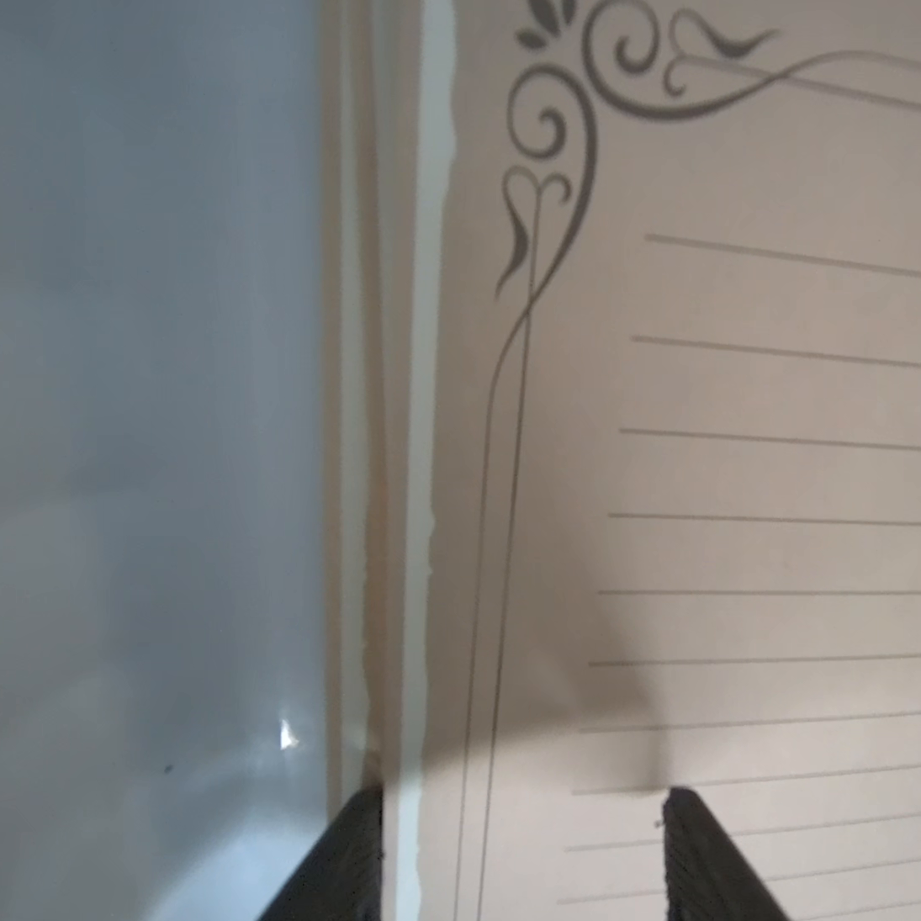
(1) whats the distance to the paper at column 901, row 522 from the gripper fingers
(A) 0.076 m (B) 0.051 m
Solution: (A)
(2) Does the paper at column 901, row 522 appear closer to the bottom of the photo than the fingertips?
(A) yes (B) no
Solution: (B)
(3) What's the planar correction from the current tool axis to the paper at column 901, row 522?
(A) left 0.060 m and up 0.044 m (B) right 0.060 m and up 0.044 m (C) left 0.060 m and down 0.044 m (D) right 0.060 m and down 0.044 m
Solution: (B)
